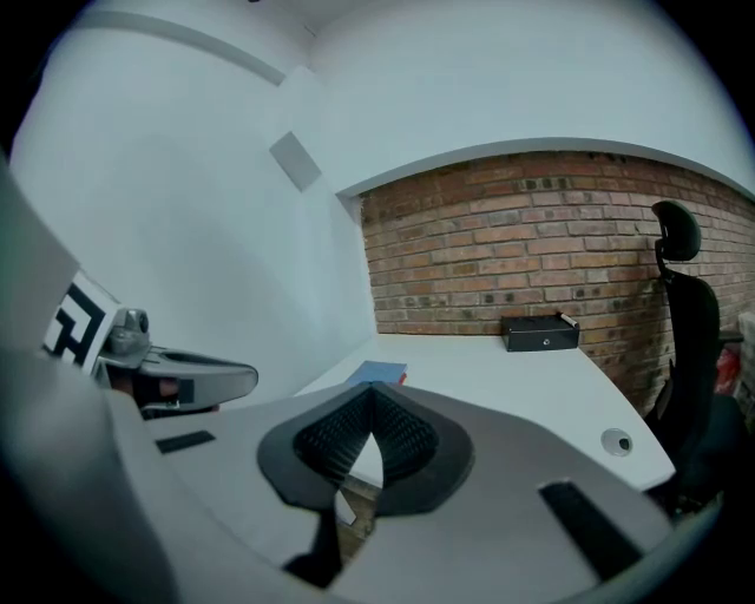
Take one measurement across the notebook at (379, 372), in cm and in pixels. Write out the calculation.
Physical span ≈ 16.2 cm
Edges: (351, 373), (406, 372)
Span in the image = √((406 - 351)² + (373 - 372)²) = 55 px
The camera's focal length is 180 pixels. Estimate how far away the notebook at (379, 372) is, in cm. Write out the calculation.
Depth = focal length × physical span / span in the image = 180 × 16.2 / 55 = 53.0 cm
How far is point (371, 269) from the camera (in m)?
0.84
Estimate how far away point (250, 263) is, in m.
0.53
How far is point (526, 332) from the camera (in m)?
0.45
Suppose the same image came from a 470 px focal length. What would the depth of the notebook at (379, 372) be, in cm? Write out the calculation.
Depth = focal length × physical span / span in the image = 470 × 16.2 / 55 = 138.4 cm
